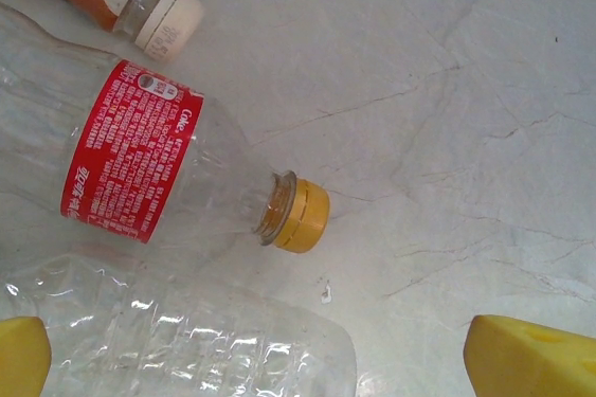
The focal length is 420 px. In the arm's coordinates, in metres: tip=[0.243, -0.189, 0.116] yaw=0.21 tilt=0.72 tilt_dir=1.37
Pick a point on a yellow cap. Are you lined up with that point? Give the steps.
Yellow cap: pixel (308, 218)
Where the gripper would land, going straight down: (207, 315)
Gap right in the image ~ 0.040 m
Gap up in the image ~ 0.033 m
Image right, in the arm's axes = (cos(yaw), sin(yaw)) = (cos(0.21), sin(0.21)) = (0.978, 0.208)
Image up, in the arm's axes = (-sin(yaw), cos(yaw)) = (-0.208, 0.978)
Move = gap right * image right + gap up * image up = 0.040 * (0.978, 0.208) + 0.033 * (-0.208, 0.978) = (0.032, 0.041) m
Goal = tip + move = (0.243, -0.189) + (0.032, 0.041) = (0.275, -0.148) m
Length of the move = sqrt(0.032**2 + 0.041**2) = 0.052 m
Lined up (within 0.02 m)? 0.052 >= 0.02, so no
